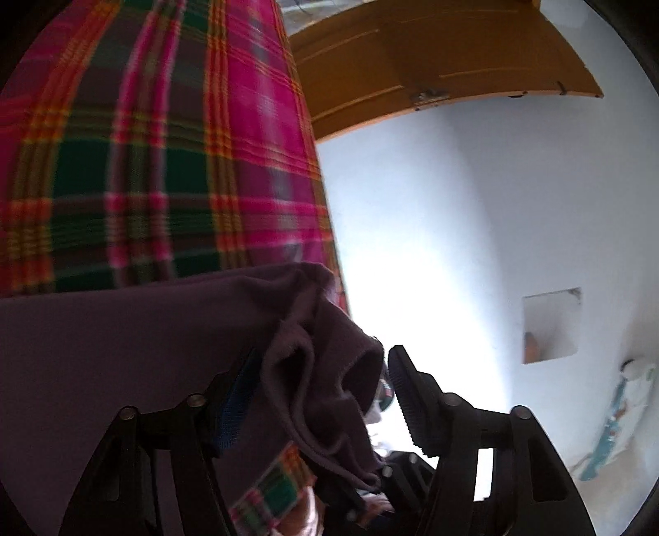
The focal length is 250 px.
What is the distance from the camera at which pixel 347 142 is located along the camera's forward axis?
4.316 feet

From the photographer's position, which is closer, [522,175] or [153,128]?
[153,128]

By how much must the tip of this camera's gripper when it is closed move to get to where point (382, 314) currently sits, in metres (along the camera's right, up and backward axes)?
(0.315, -0.156, -1.346)

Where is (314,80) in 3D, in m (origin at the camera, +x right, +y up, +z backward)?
(-0.082, 1.159, -1.111)

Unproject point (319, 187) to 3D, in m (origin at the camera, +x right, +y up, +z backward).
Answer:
(-0.011, 0.114, -0.290)

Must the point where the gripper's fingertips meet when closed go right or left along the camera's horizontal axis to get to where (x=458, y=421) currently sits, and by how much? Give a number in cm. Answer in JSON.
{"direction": "right", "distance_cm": 4.0}

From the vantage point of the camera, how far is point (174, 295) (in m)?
0.12

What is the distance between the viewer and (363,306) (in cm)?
153.0

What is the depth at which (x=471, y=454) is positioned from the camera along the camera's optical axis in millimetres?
48

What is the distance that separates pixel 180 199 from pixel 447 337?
145.7 centimetres

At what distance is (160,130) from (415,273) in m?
1.35

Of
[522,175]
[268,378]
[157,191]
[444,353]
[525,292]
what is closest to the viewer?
[268,378]

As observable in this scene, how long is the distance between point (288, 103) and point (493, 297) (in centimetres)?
131.9

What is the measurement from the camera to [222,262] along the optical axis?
160mm

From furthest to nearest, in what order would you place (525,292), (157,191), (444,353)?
(444,353)
(525,292)
(157,191)

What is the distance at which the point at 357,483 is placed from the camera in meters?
0.10

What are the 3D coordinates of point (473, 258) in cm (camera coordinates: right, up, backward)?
(74.8, 12.3, -115.5)

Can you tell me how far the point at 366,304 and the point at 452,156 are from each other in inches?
38.65

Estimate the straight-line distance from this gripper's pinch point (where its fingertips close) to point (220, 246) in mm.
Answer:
99

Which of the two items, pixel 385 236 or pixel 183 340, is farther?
pixel 385 236

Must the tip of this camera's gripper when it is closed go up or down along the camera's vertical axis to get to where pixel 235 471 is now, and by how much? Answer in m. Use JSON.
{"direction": "down", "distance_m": 0.092}

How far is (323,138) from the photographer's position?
115.4cm

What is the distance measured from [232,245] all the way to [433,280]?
4.215 feet

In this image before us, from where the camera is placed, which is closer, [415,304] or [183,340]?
[183,340]

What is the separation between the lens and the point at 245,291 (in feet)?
0.54

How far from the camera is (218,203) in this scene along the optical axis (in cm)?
16.1

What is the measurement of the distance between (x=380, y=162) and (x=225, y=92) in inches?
49.36
